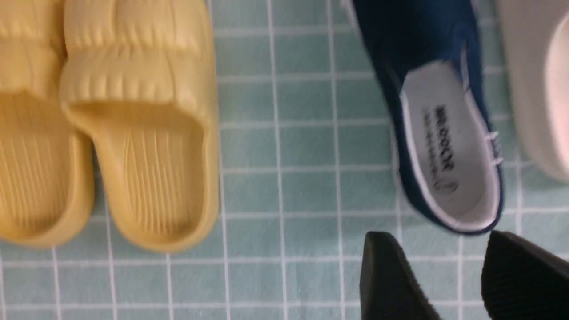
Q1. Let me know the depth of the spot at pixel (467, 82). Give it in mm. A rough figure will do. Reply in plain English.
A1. In this image, the depth of the spot at pixel (467, 82) is roughly 282 millimetres.

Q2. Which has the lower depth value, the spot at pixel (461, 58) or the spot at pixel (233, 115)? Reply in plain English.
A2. Of the spot at pixel (461, 58) and the spot at pixel (233, 115), the lower depth value goes to the spot at pixel (461, 58).

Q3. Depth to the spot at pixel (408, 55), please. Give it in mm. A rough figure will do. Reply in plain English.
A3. The image puts the spot at pixel (408, 55) at a depth of 264 millimetres.

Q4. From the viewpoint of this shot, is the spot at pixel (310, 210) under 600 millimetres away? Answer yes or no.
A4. Yes.

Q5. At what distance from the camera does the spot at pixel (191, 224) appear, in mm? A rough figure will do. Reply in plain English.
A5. Looking through the camera, the spot at pixel (191, 224) is about 312 millimetres away.

